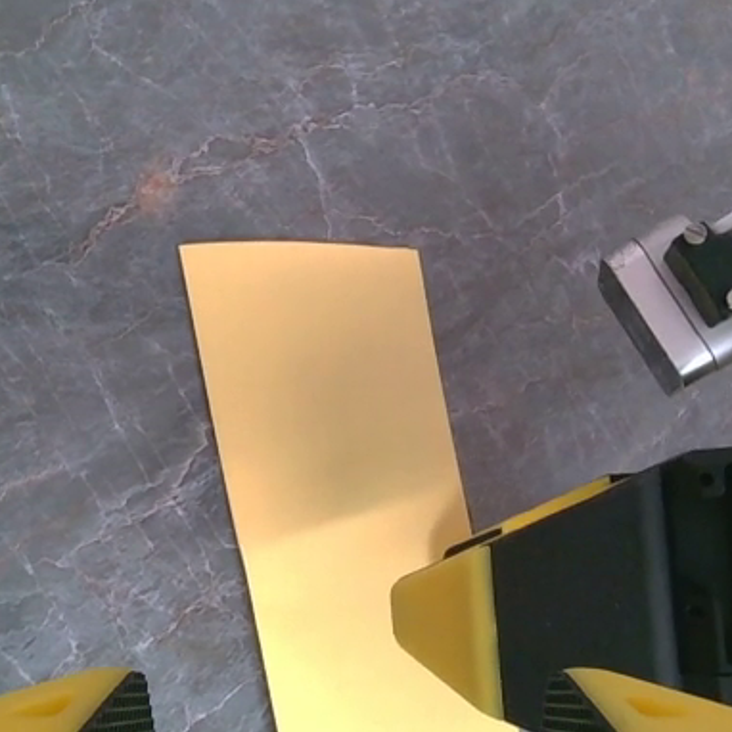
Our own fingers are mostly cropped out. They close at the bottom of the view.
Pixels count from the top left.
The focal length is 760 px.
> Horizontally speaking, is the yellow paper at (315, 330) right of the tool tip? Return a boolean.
False
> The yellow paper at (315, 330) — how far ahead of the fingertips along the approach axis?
6.6 in.
